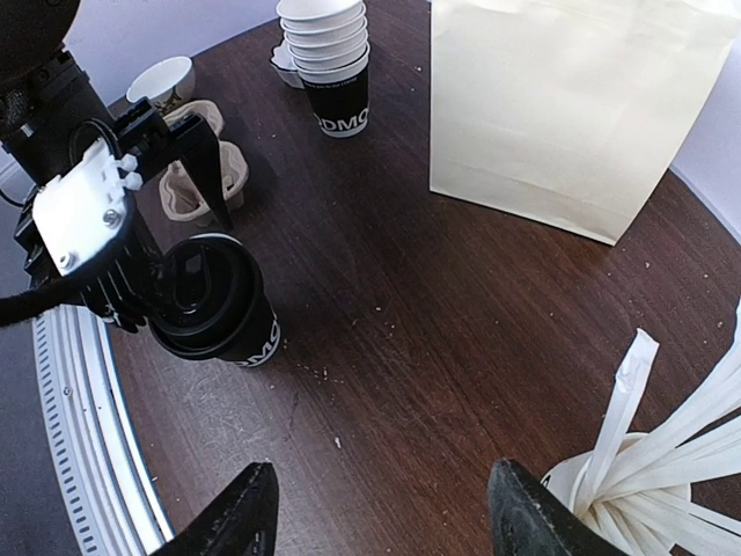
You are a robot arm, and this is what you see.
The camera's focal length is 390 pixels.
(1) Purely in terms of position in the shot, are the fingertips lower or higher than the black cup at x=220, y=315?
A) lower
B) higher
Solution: A
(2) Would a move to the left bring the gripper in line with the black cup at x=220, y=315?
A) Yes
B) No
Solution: A
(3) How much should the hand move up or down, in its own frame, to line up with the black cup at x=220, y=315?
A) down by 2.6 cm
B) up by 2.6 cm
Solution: A
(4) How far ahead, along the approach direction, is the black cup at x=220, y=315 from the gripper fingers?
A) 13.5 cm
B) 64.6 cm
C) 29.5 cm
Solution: A
